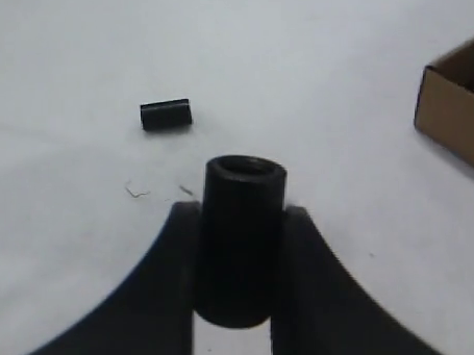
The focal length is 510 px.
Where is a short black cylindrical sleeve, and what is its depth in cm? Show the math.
Location: (241, 242)
Endpoints: (230, 328), (248, 156)
Apparent span = √((248 − 230)² + (328 − 156)²) = 173 px
Physical span ≈ 3.7 cm
Depth = focal length × physical span ÷ apparent span = 510 × 3.7 ÷ 173 = 10.9 cm
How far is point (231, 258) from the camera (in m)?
0.105
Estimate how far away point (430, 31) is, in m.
0.411
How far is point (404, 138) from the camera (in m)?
0.329
